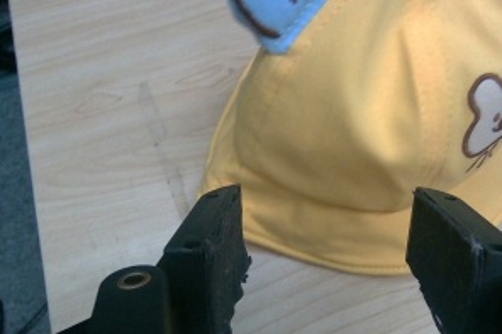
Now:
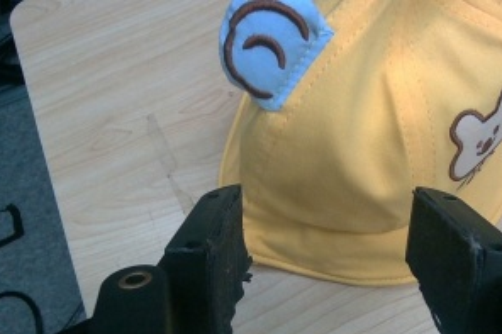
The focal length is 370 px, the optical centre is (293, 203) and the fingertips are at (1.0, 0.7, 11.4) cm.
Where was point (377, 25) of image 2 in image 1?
out of view
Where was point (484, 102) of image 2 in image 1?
out of view
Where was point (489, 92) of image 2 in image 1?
out of view
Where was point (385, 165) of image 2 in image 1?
[397, 124]
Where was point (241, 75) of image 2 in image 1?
[248, 7]
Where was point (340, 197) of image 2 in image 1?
[342, 160]
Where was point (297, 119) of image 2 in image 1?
[305, 63]
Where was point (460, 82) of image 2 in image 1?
[482, 43]
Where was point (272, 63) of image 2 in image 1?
out of view
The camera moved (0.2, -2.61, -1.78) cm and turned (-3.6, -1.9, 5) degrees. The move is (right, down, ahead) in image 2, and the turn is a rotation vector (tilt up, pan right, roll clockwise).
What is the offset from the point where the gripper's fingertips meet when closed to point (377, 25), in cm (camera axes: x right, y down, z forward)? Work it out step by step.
In image 1: out of view, so can't triangulate
Depth by eye ≈ 14.3 cm
Right of the camera = (x - centre x) * depth / focal length = (377 - 293) * 14.3 / 370 = 3.2 cm
Down from the camera = (y - centre y) * depth / focal length = (25 - 203) * 14.3 / 370 = -6.9 cm
Offset = (right, down, depth) - fingertips = (3.2, -6.9, 14.3) - (1.0, 0.7, 11.4) = (2.2, -7.6, 2.9) cm
Would closing now pinch that exact spot? no
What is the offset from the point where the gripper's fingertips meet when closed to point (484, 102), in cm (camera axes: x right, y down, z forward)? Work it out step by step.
In image 1: out of view, so can't triangulate
Depth by eye ≈ 15.2 cm
Right of the camera = (x - centre x) * depth / focal length = (484 - 293) * 15.2 / 370 = 7.8 cm
Down from the camera = (y - centre y) * depth / focal length = (102 - 203) * 15.2 / 370 = -4.1 cm
Offset = (right, down, depth) - fingertips = (7.8, -4.1, 15.2) - (1.0, 0.7, 11.4) = (6.8, -4.8, 3.8) cm
Would closing now pinch that exact spot? no
